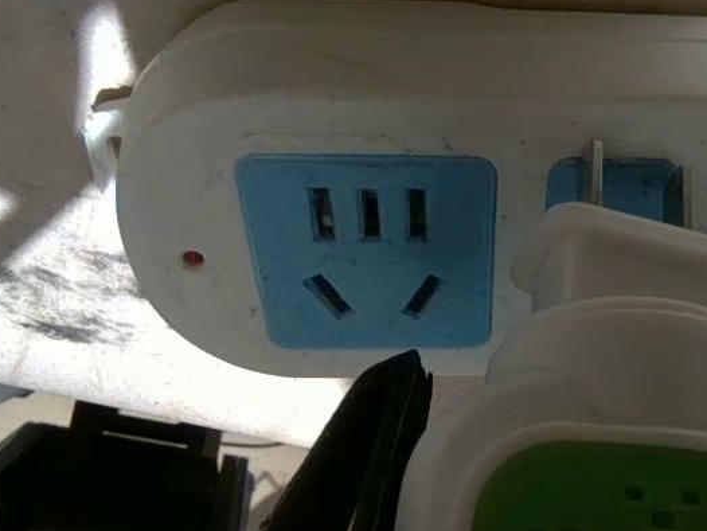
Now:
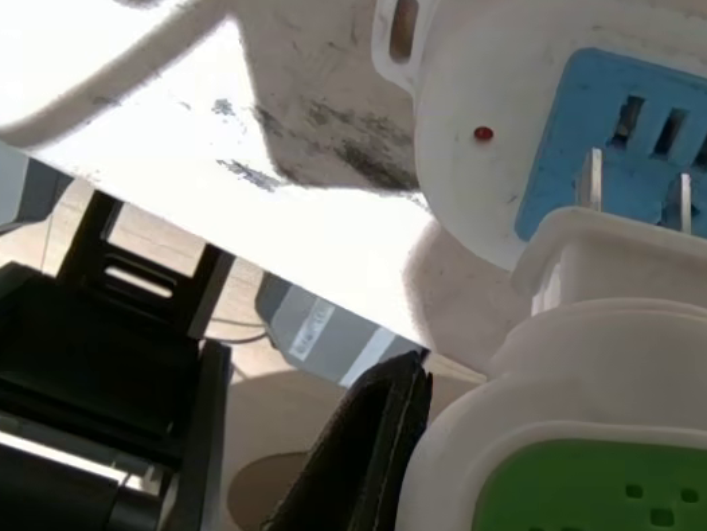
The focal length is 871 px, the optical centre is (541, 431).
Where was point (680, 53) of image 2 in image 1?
[341, 137]
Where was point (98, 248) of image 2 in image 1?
hidden
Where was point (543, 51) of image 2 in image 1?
[205, 169]
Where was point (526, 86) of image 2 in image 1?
[206, 205]
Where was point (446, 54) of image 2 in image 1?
[120, 193]
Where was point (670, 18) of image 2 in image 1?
[314, 107]
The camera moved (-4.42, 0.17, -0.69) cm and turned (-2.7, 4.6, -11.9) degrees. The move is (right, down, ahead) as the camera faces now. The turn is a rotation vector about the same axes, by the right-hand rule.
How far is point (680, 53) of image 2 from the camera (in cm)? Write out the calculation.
In image 1: (341, 137)
Lens distortion: small
With the camera's turn undone = (341, 137) rotated by (2.7, -4.6, 11.9) degrees = (334, 41)
Parallax in x = 334 - 680 = -346 px
Pixels from centre = 334 - 541 = -207 px
Depth = (focal length · move right - pixels from centre · move ahead) / parallax = (871 · (-4.42) - (-207) · (-0.69)) / (-346) = (-3849.82 - 142.83) / (-346) = -3992.65 / (-346) = 11.5 cm
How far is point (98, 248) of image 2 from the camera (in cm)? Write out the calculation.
In image 1: hidden, so can't triangulate
Depth ≈ 65.2 cm
